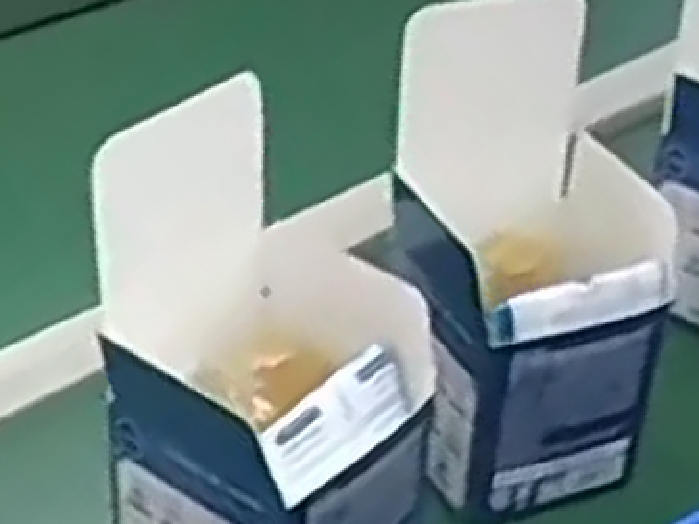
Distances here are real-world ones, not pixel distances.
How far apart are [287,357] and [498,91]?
0.14 meters

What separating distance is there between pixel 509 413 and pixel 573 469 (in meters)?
0.05

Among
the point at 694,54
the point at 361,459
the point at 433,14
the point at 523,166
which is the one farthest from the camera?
the point at 694,54

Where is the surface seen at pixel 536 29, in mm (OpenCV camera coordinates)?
(72, -89, 584)

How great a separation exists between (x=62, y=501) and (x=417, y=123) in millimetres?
199

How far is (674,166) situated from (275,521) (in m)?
0.30

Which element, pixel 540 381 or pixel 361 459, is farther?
pixel 540 381

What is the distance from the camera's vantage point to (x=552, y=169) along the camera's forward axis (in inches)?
24.67

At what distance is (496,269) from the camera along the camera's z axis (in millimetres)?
605

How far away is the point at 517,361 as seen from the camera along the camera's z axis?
1.816ft

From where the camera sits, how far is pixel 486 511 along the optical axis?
59.1cm

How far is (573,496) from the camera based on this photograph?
1.988 feet

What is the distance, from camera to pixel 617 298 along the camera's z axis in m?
0.57

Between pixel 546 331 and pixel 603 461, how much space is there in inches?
3.28

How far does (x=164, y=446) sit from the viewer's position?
1.621 feet

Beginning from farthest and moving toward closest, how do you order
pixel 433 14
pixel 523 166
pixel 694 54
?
pixel 694 54 → pixel 523 166 → pixel 433 14

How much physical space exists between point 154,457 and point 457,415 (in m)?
0.13

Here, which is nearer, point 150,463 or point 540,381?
point 150,463

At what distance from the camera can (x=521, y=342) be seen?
0.55m

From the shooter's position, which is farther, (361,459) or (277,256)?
(277,256)

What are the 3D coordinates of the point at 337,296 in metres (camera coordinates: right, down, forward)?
(-0.004, 0.012, 0.526)

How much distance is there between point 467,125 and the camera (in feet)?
1.93

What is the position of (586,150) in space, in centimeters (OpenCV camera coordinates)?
(9.6, -4.5, 61.5)
